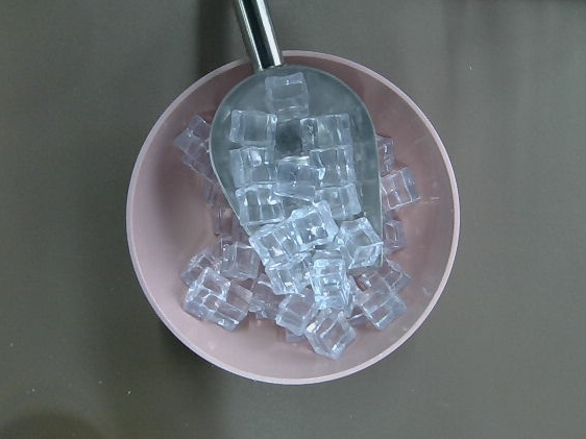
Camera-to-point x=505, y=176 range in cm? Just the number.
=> 39.3
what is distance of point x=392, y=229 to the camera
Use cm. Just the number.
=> 34.7
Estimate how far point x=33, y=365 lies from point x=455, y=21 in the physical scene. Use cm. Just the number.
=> 43.1
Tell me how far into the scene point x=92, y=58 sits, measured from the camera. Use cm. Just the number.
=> 37.4
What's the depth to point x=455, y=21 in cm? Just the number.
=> 38.7
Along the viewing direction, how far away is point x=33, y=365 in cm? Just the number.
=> 37.8
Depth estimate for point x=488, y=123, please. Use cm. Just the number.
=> 39.1
